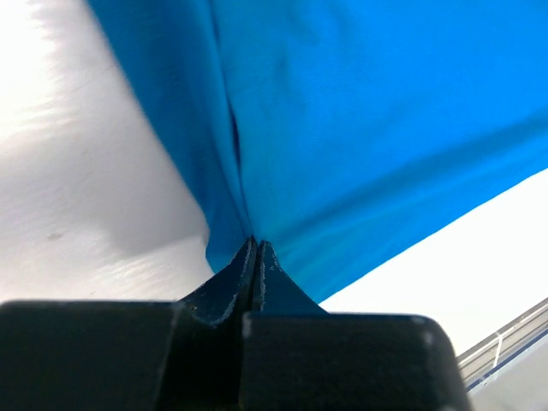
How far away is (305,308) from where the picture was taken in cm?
7.8

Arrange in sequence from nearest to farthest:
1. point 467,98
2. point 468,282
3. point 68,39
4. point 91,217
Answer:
point 68,39 → point 91,217 → point 467,98 → point 468,282

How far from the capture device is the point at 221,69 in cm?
13.7

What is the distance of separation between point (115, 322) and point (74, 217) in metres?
0.125

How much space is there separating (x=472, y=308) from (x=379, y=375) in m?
0.369

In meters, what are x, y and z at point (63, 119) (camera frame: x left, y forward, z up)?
(0.077, 0.122, 0.032)

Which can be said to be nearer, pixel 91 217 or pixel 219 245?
pixel 91 217

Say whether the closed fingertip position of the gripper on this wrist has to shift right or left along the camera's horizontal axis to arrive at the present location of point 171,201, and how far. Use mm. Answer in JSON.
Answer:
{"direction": "left", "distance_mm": 40}

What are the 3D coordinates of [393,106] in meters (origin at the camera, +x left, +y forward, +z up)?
(-0.065, 0.181, 0.055)

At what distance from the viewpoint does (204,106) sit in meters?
0.140

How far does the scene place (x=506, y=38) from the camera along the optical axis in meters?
0.191

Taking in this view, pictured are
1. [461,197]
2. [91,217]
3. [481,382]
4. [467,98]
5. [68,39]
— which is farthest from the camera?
[481,382]

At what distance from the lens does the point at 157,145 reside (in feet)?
0.460

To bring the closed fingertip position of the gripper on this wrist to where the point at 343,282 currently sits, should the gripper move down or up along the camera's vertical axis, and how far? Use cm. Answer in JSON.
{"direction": "down", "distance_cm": 3.2}

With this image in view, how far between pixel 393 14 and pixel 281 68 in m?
0.061

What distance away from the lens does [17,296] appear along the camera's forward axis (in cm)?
14.2

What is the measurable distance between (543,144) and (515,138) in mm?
32

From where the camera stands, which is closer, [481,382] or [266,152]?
[266,152]

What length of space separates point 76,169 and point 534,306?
0.502 metres

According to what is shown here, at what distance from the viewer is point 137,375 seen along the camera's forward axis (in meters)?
0.030

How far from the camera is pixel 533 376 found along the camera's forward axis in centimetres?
52.7

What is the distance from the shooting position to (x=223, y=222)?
16.7 cm

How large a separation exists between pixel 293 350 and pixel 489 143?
25.4 cm

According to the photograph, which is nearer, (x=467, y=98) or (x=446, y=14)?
(x=446, y=14)

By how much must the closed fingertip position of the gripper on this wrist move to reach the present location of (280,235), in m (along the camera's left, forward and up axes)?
(-0.010, 0.030, 0.003)

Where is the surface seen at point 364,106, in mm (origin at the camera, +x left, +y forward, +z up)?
(-47, 172, 52)

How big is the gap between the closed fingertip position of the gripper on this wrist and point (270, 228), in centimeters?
2.6
